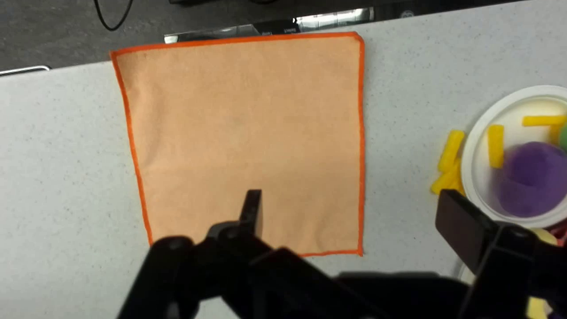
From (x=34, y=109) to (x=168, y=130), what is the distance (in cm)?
15.3

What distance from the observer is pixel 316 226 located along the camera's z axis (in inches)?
16.70

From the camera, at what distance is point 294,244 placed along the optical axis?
43.0cm

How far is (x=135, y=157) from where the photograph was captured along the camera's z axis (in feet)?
1.288

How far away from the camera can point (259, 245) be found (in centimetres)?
10.6

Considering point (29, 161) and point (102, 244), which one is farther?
point (102, 244)

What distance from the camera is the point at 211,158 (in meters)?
0.397

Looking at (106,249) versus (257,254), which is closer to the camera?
(257,254)

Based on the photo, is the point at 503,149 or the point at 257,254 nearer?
the point at 257,254

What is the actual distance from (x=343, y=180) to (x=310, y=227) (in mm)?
76

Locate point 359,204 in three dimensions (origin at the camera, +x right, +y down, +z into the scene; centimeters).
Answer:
(9.5, 5.7, 41.6)

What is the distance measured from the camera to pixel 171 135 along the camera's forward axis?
1.270 feet

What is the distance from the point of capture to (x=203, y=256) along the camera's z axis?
11.2 cm

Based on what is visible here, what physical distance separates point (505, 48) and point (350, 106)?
18.8 cm

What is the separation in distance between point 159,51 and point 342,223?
0.302m

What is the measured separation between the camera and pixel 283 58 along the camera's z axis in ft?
1.207

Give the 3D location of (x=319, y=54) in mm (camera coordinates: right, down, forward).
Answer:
(39, -119, 367)

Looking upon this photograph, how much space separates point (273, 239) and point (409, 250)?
0.599 feet

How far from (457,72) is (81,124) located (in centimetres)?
44.3

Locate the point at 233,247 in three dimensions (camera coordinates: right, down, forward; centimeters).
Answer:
(-1.7, 2.9, 10.8)

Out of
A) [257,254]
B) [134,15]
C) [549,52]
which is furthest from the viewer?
[134,15]

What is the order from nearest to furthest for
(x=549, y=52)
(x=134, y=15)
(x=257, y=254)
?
(x=257, y=254) → (x=549, y=52) → (x=134, y=15)

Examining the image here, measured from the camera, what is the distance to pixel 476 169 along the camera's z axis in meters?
0.402
